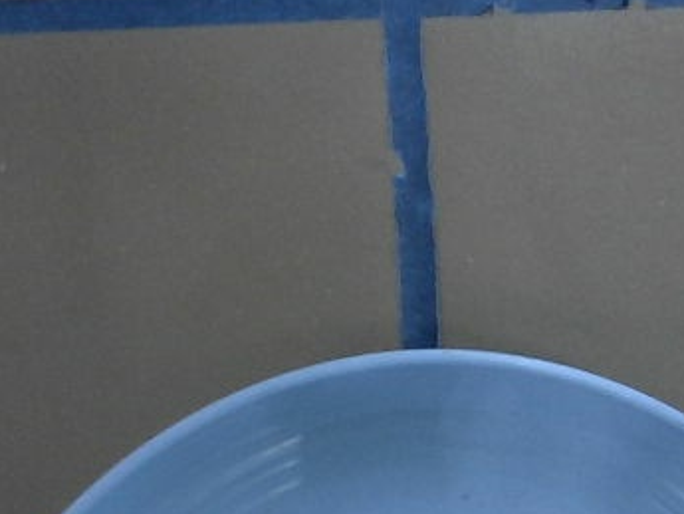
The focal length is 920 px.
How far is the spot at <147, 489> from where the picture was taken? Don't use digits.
Seven inches
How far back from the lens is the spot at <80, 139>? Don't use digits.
Nine inches
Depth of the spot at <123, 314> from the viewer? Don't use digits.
Nine inches
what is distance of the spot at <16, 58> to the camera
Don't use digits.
Nine inches
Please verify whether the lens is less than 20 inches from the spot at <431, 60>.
Yes
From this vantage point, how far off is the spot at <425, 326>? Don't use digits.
Eight inches
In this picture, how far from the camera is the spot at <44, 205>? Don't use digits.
Nine inches
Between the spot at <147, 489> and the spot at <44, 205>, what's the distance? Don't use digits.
Three inches
